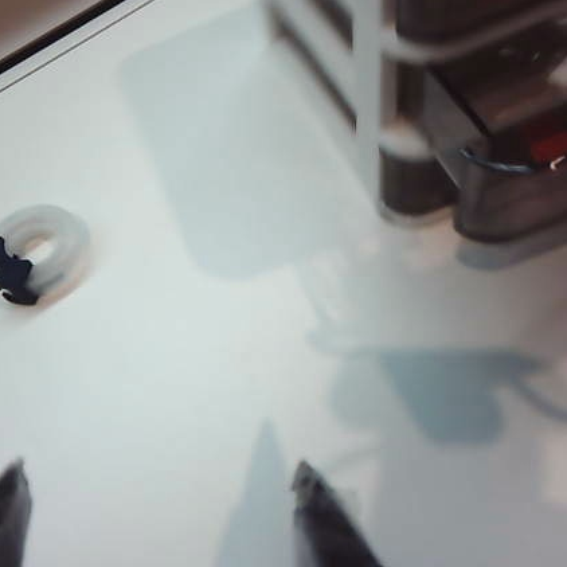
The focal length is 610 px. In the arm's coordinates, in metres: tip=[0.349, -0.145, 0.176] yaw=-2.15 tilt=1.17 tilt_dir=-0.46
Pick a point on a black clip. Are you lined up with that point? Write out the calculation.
Black clip: pixel (12, 277)
Spot straight below the gripper: below the picture
Offset right in the picture ≈ -0.128 m
Offset up in the picture ≈ 0.137 m
Picture right, in the arm's axes = (cos(yaw), sin(yaw)) = (cos(-2.15), sin(-2.15)) = (-0.547, -0.837)
Picture up, in the arm's axes = (-sin(yaw), cos(yaw)) = (0.837, -0.547)
Move = offset right · picture right + offset up · picture up = -0.128 · (-0.547, -0.837) + 0.137 · (0.837, -0.547) = (0.185, 0.032) m
Goal = tip + move = (0.349, -0.145) + (0.185, 0.032) = (0.534, -0.113) m
Distance to move = √(0.185² + 0.032²) = 0.188 m
Lined up (within 0.02 m)? 0.188 ≥ 0.02, so no
